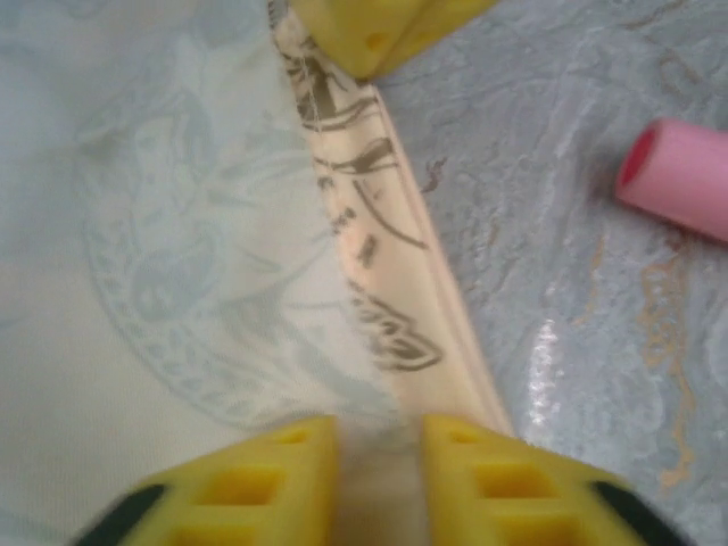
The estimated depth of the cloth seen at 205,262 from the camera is 11 cm.
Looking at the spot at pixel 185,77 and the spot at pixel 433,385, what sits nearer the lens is the spot at pixel 433,385.
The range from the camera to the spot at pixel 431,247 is 11 cm.
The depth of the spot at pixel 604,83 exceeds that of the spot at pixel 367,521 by 4 cm.
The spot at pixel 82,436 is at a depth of 9 cm.
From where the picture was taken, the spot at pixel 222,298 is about 10 cm away.
